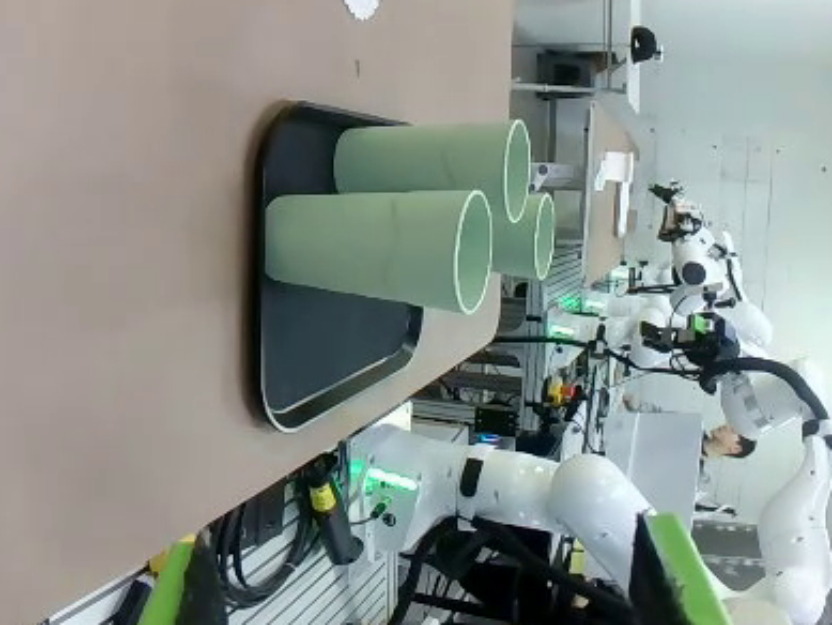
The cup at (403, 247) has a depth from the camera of 20.3 in.
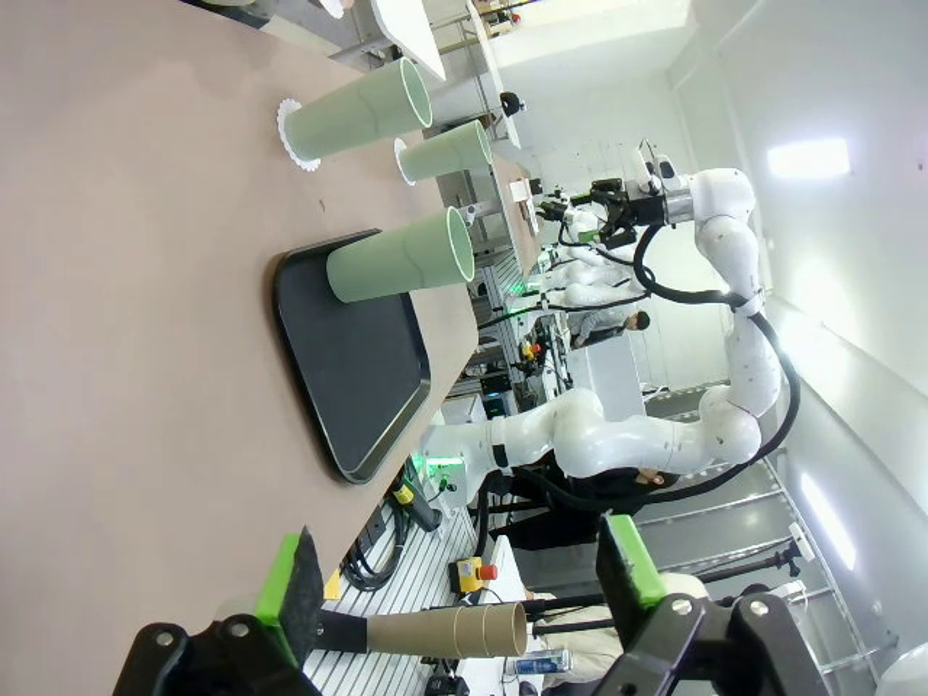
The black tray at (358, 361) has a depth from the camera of 24.9 in.
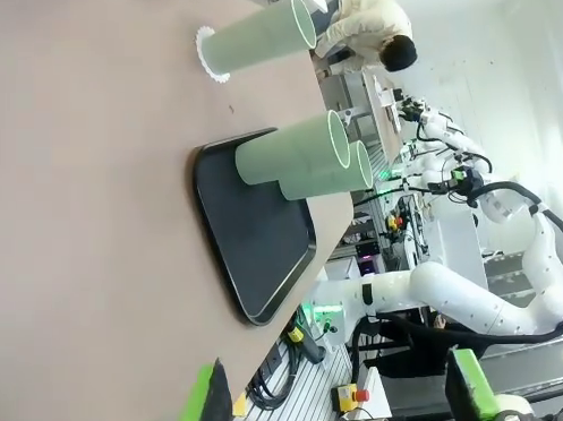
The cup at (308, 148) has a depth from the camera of 21.9 in.
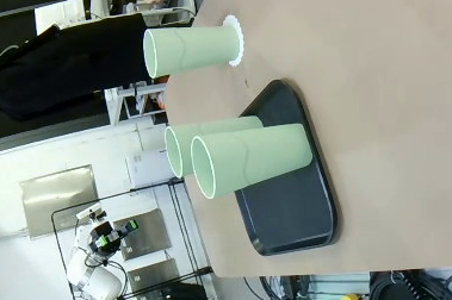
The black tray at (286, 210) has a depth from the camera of 29.0 in.
